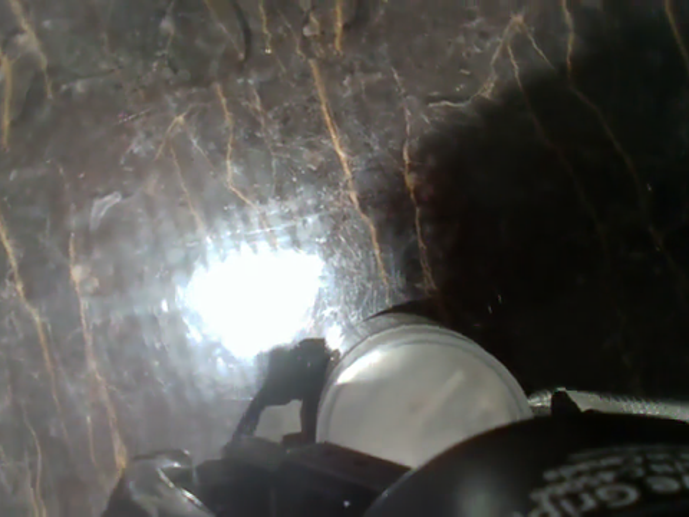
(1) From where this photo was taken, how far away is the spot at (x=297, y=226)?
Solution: About 32.6 centimetres.
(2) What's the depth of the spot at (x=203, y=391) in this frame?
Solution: About 32.0 centimetres.
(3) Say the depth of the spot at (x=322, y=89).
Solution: About 32.7 centimetres.
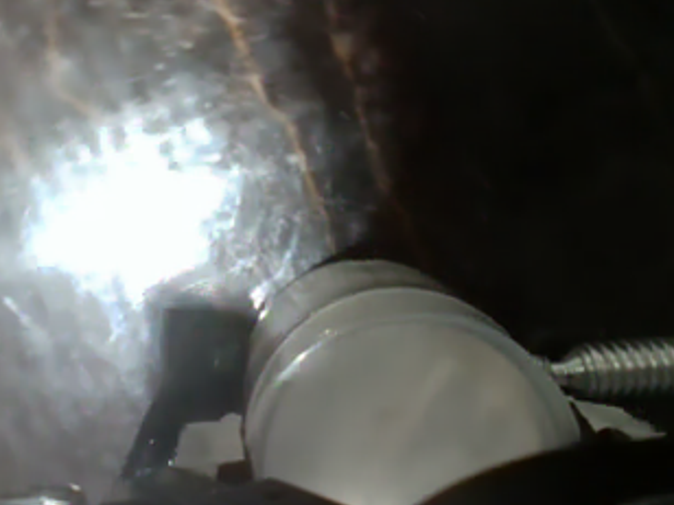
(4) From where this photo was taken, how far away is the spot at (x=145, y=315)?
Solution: About 26.4 centimetres.
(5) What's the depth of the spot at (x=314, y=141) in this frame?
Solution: About 26.3 centimetres.
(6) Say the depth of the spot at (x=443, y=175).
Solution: About 26.8 centimetres.
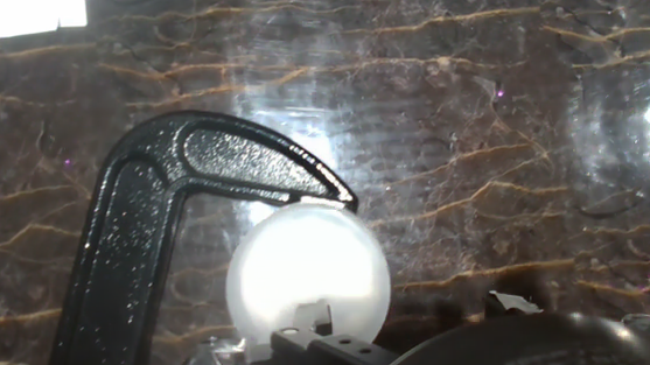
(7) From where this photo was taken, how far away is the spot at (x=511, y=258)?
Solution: About 29.8 centimetres.
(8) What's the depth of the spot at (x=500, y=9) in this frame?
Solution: About 31.4 centimetres.
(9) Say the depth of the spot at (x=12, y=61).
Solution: About 29.9 centimetres.
